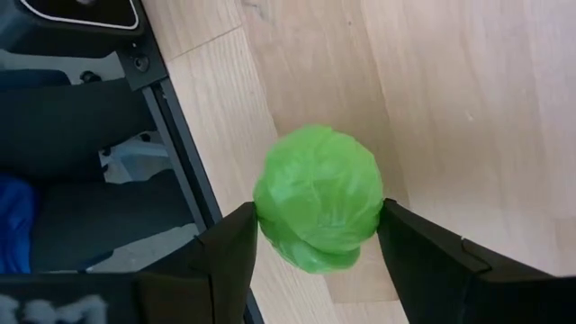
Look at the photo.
how far r the fingers from the green lettuce ball near (317,198)
I need it in cm. Reply in plain English.
The green lettuce ball near (317,198) sits 1.8 centimeters from the gripper's fingertips.

